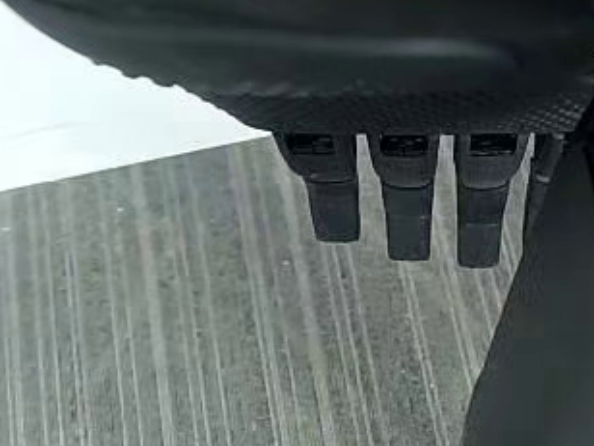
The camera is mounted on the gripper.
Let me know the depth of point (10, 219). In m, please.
0.741

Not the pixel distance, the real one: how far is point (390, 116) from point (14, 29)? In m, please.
0.518

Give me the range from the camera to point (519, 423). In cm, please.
6.1

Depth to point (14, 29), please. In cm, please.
53.5

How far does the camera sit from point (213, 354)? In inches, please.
24.9

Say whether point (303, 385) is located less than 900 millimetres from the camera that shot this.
Yes.

